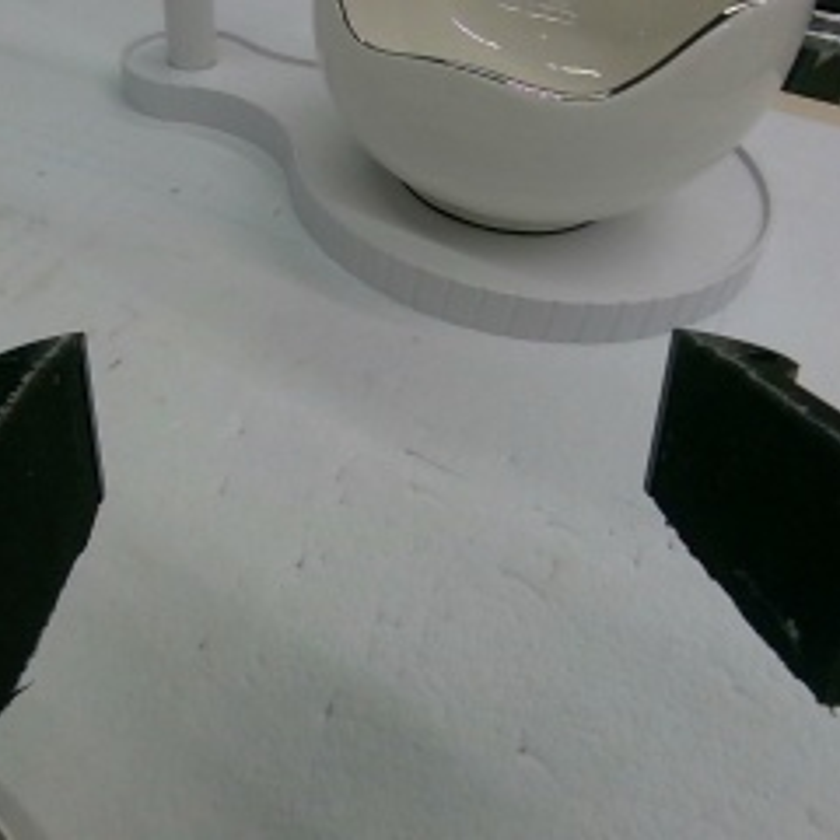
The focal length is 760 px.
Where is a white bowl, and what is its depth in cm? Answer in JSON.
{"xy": [544, 110], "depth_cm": 17.9}
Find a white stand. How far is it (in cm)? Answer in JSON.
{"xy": [628, 278], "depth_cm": 22.1}
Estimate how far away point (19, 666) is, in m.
0.086
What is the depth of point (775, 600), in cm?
8.2
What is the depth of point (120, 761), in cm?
13.6
